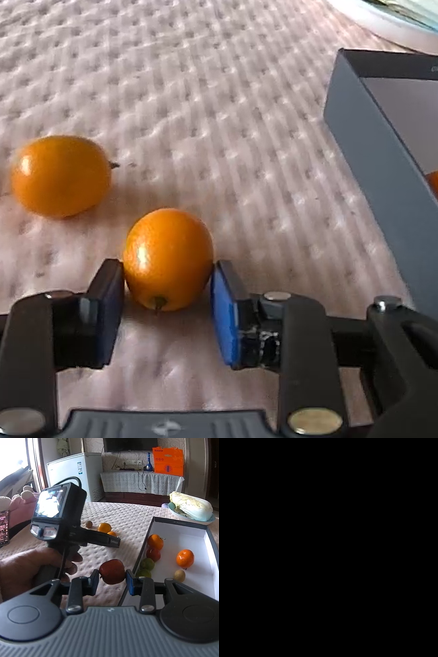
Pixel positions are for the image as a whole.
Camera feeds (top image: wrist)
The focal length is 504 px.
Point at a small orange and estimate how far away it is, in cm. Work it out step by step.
Location: (168, 258)
Opposite edges: (168, 208), (168, 312)
Span in pixels = 312 - 208 = 104 px
True span ≈ 3.2 cm
Depth = focal length * true span / span in pixels = 504 * 3.2 / 104 = 15.5 cm
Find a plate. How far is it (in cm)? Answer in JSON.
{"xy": [385, 20], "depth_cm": 31.5}
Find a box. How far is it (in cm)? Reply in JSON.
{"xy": [385, 131], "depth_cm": 19.3}
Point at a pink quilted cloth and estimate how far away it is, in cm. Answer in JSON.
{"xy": [103, 57], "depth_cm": 29.5}
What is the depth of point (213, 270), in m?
0.148
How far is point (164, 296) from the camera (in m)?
0.146
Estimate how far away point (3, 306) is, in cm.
16.2
